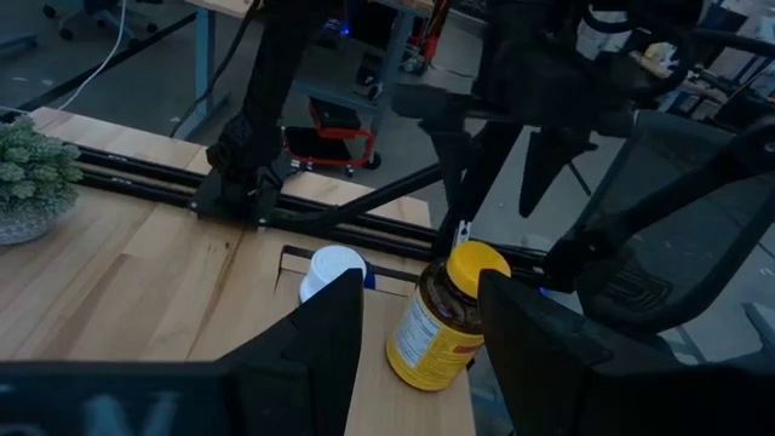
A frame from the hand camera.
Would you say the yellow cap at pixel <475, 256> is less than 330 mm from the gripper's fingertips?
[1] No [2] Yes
2

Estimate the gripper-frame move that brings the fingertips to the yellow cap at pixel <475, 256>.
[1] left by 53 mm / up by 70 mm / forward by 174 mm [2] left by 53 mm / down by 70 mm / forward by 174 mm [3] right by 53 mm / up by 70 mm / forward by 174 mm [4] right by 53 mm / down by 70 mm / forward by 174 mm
4

